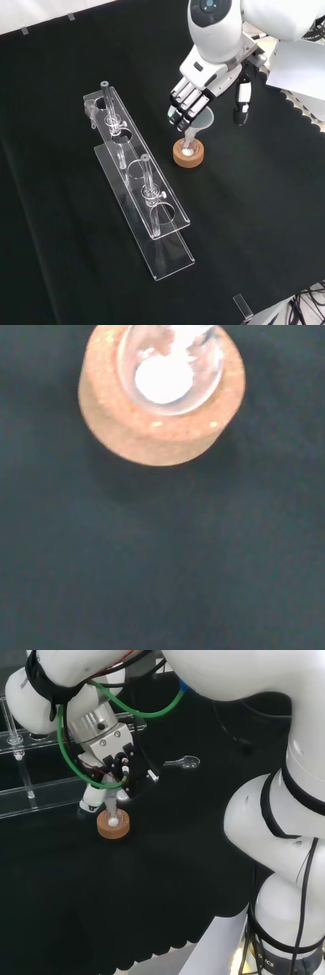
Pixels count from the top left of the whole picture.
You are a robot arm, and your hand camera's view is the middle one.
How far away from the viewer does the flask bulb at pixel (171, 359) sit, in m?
0.25
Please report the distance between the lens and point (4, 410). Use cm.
27
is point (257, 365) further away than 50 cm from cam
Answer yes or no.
no
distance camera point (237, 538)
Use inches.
11
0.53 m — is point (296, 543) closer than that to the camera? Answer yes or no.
yes
